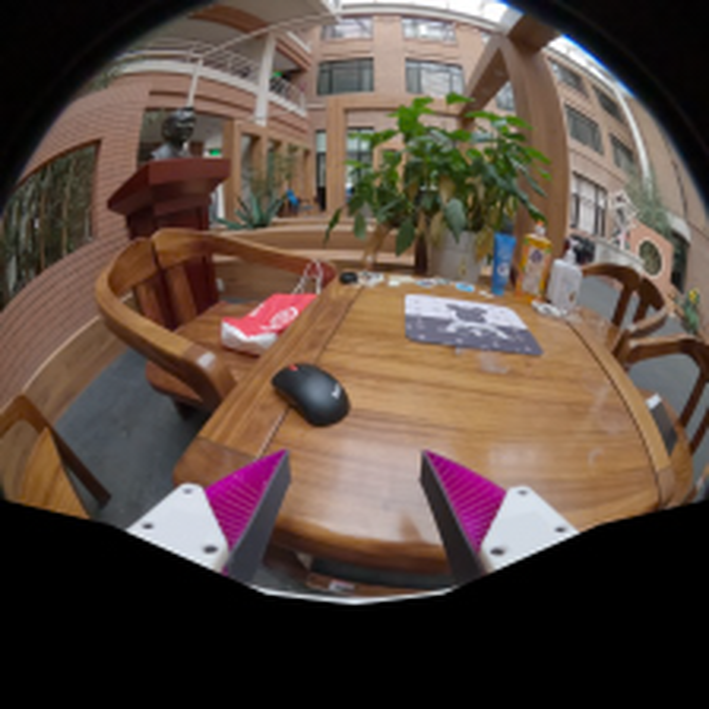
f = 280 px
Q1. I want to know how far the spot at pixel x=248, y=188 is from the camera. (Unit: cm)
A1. Estimated at 509.7 cm.

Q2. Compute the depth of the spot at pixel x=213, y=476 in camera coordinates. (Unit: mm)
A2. Roughly 215 mm.

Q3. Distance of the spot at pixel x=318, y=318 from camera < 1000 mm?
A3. Yes

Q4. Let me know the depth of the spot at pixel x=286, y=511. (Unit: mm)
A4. I'd say 196 mm.

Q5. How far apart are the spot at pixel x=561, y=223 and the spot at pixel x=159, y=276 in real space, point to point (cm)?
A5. About 252.6 cm apart.

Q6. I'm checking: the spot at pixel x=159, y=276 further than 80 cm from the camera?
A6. Yes

